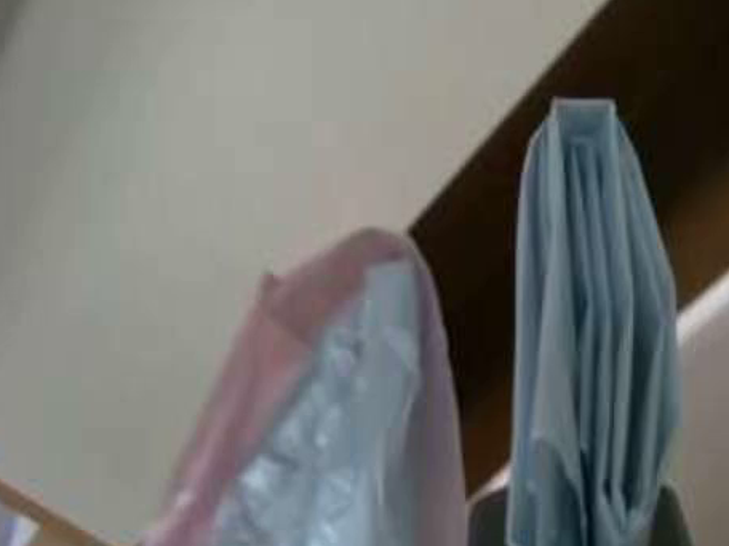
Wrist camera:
I'd like the distance from the camera to pixel column 267, row 162. [millimeters]
=> 312 mm
So how far away from us is pixel column 24, row 340 in this picture, in millimeters?
=> 369 mm
How far is pixel column 267, row 162 from pixel column 493, row 13, in millimeters?
=> 96 mm
Tell me the distance between the camera and pixel column 400, row 67. [millimeters]
=> 287 mm
What depth would a depth sensor at the camera report for pixel column 493, row 13, in millimeters?
=> 274 mm
Looking at this photo, is pixel column 318, row 16 or pixel column 107, row 423 farther from where the picture was taken?
=> pixel column 107, row 423
Camera-to-pixel column 616, row 193 range, in millimeters?
=> 106 mm
